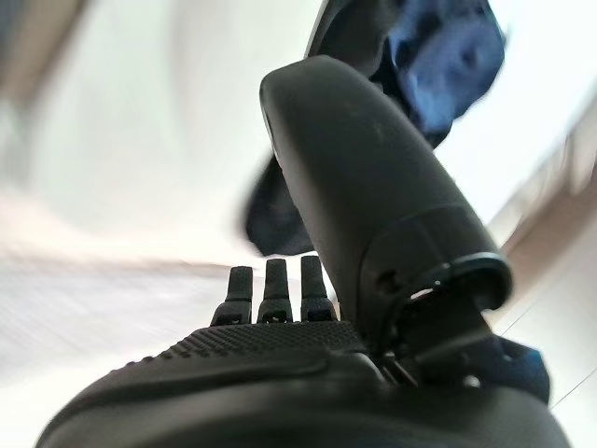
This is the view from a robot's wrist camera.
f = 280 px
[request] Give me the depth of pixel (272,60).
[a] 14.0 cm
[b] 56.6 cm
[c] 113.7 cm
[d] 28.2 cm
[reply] [d] 28.2 cm
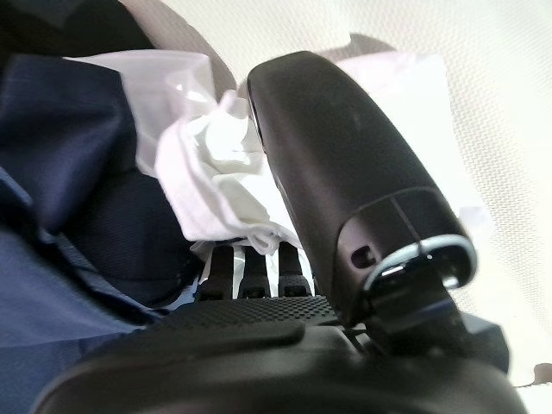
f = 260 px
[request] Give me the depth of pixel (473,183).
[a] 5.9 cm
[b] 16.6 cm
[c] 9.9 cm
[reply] [b] 16.6 cm
